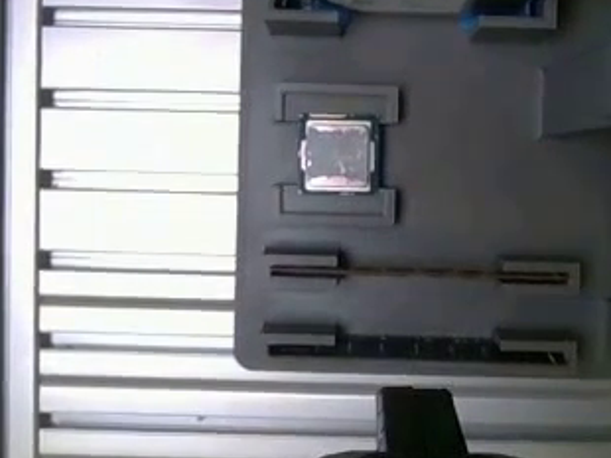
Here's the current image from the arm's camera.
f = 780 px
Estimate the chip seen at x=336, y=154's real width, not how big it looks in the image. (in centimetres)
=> approximately 3.5 cm
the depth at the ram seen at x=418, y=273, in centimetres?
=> approximately 36.8 cm
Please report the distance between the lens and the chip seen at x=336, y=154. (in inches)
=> approximately 14.0 in
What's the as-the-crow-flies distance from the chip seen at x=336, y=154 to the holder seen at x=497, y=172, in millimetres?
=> approximately 77 mm
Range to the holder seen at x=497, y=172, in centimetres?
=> approximately 36.8 cm
